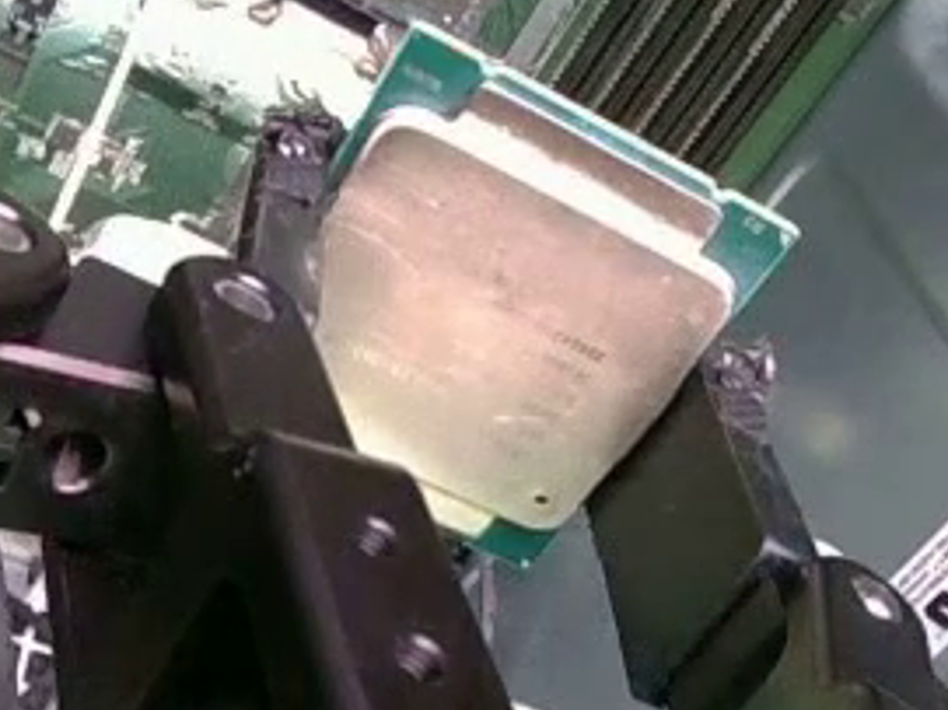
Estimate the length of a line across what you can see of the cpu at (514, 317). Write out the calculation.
Actual size ~ 4.3 cm
Endpoints: (321, 211), (668, 402)
Apparent size = sqrt((668 - 321)**2 + (402 - 211)**2) = 396 px
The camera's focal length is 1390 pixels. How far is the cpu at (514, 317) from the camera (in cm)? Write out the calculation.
Distance = focal length * actual size / apparent size = 1390 * 4.3 / 396 = 15.1 cm
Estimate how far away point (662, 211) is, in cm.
14.7
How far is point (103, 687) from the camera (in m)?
0.10
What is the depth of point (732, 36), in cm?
25.3
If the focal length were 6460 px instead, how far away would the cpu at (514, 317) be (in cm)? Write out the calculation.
Distance = focal length * actual size / apparent size = 6460 * 4.3 / 396 = 70.1 cm
